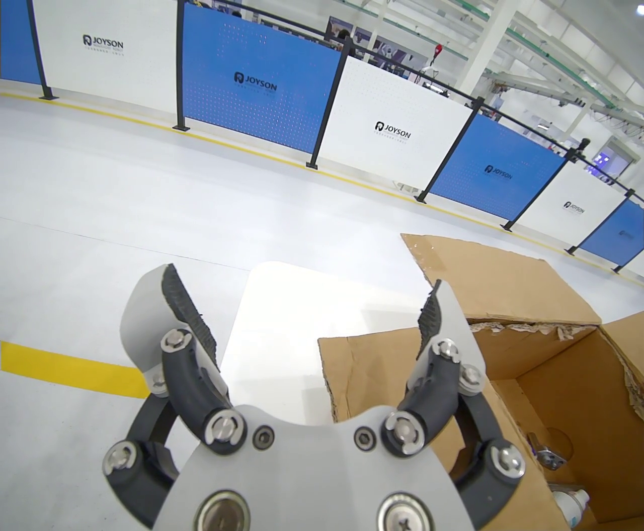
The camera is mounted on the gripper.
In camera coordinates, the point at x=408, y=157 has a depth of 2745 millimetres.
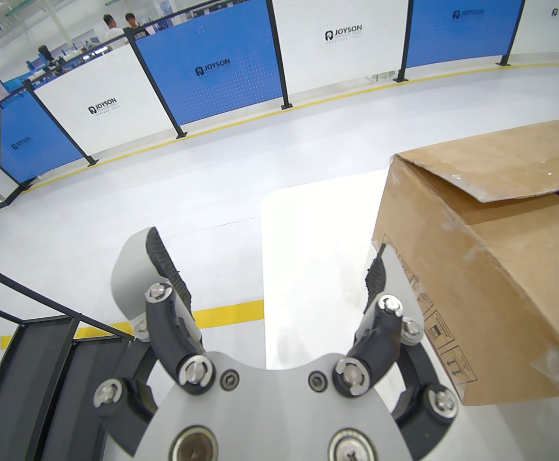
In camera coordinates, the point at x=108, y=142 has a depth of 2785 millimetres.
